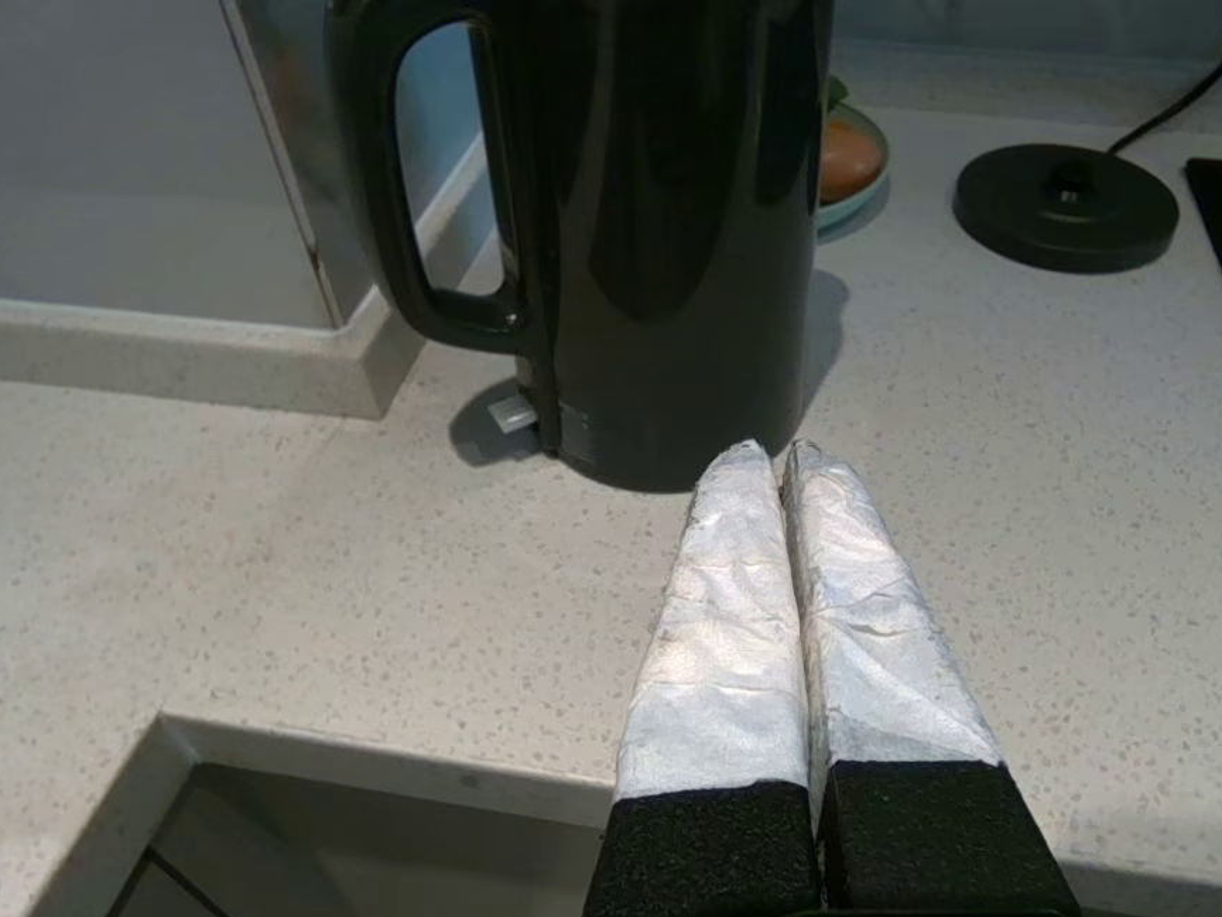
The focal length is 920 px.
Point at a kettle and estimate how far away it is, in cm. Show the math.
Pixel: (653, 228)
Edge pixels: (370, 245), (813, 245)
Size in pixels = 813 - 370 = 443 px
Actual size ≈ 17.4 cm
Distance from the camera = focal length · actual size / size in pixels = 920 · 17.4 / 443 = 36.1 cm
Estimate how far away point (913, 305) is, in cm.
53.2
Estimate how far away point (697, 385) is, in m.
0.399
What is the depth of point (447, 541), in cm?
42.3
